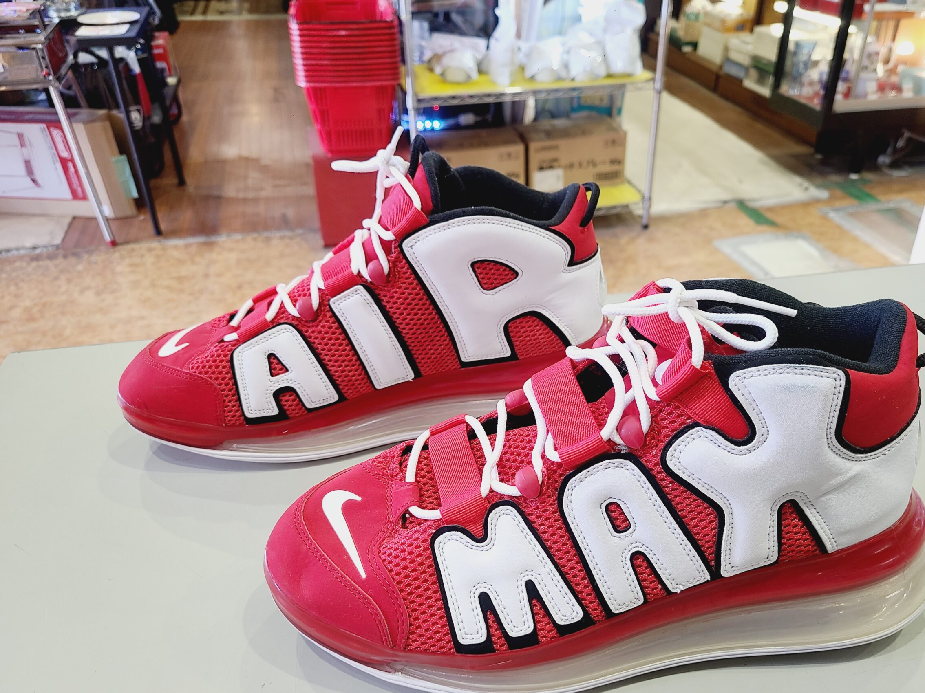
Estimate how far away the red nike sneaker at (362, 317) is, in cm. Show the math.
Opposite edges: (118, 383), (596, 238)
Actual size parallel to the image plane ≈ 30.2 cm
Size in pixels = √((596 − 118)² + (383 − 238)²) = 500 px
Focal length ≈ 780 px
Distance from the camera = focal length × actual size / size in pixels = 780 × 30.2 / 500 = 47.1 cm
